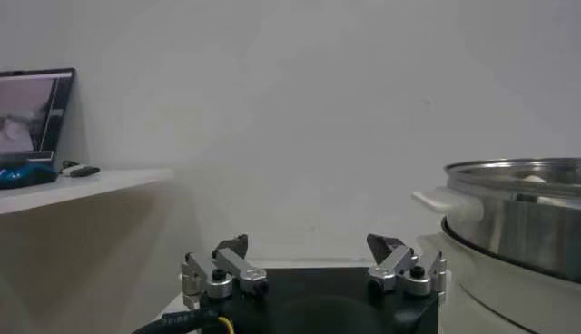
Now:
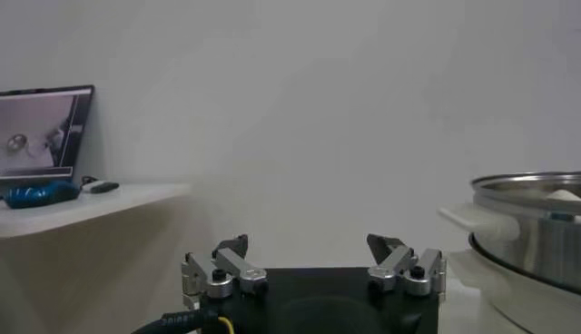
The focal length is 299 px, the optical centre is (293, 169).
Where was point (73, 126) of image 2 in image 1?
[54, 110]
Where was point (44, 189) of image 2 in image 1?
[19, 171]
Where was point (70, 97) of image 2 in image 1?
[50, 80]
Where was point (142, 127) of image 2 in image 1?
[126, 112]
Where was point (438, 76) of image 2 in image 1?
[422, 65]
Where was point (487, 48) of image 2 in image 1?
[470, 38]
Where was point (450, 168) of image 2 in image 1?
[432, 157]
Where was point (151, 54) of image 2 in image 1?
[134, 37]
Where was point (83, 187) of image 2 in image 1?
[63, 171]
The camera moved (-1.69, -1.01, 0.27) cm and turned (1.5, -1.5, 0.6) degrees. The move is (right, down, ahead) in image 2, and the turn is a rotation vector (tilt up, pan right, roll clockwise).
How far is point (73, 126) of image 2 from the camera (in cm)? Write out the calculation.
Same point in image 1: (54, 110)
Lens distortion: small
With the camera's turn undone = (54, 110) rotated by (-1.5, 1.5, -0.6) degrees = (67, 122)
Shift in x = 67 − 73 = -6 px, too small to triangulate
Depth by eye ≈ 67.4 cm
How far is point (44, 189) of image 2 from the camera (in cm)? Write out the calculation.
Same point in image 1: (19, 171)
Lens distortion: small
With the camera's turn undone = (19, 171) rotated by (-1.5, 1.5, -0.6) degrees = (33, 181)
Shift in x = 33 − 44 = -11 px
Pixels from centre = 33 − 293 = -260 px
Depth = (focal length × move right − pixels from centre × move ahead) ÷ shift = (299 × (-1.69) − (-260) × 0.27) ÷ (-11) = (-505.31 − (-70.2)) ÷ (-11) = -435.11 ÷ (-11) = 39.6 cm
